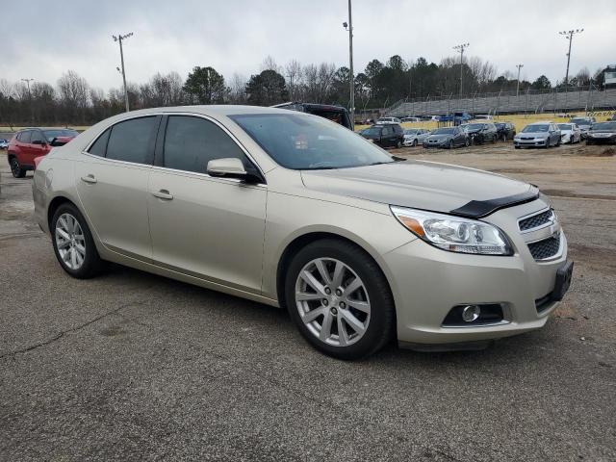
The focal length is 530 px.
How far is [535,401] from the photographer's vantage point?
285 cm

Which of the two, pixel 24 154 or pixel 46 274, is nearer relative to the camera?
pixel 46 274

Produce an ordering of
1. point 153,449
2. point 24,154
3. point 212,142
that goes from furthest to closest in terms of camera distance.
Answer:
point 24,154 > point 212,142 > point 153,449

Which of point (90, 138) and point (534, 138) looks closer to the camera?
point (90, 138)

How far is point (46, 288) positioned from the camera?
491cm

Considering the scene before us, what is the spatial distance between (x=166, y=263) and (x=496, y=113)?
2886 inches

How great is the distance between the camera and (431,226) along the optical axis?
116 inches

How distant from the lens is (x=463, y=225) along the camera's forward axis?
2.94 meters

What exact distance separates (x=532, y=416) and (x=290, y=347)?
1.54 m

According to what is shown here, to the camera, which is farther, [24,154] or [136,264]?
[24,154]

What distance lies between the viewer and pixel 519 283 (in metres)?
2.95

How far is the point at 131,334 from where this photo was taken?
381 cm

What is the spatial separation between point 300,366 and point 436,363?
2.80ft

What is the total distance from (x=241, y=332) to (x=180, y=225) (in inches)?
36.8

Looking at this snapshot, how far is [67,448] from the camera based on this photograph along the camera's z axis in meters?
2.51

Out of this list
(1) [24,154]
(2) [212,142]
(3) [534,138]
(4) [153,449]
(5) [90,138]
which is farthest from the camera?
(3) [534,138]

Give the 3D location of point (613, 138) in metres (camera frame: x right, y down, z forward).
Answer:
(16.67, -5.07, 28.75)

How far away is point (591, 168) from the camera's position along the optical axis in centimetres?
1791

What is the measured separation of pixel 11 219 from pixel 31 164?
30.1 ft

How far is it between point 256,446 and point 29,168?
17.7m

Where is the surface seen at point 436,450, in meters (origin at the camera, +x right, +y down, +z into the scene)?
(0.60, 1.02, 2.46)

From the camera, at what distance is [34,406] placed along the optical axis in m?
2.87

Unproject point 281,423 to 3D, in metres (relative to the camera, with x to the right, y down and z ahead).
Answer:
(-0.13, 0.98, 2.69)
